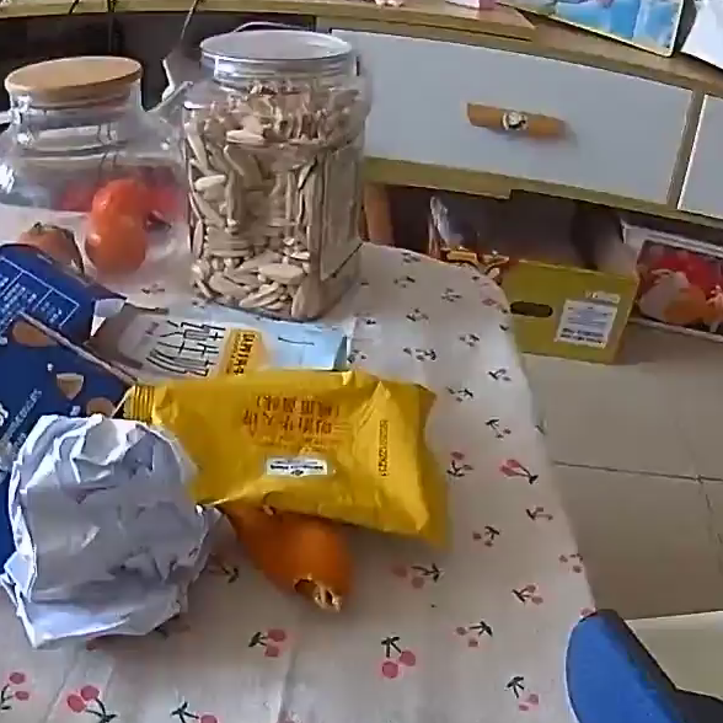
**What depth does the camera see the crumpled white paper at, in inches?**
9.5 inches

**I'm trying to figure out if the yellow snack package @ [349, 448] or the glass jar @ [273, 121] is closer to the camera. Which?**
The yellow snack package

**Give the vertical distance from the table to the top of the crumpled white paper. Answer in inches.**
3.1 inches

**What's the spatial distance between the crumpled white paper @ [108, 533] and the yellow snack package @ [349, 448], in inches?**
4.1 inches

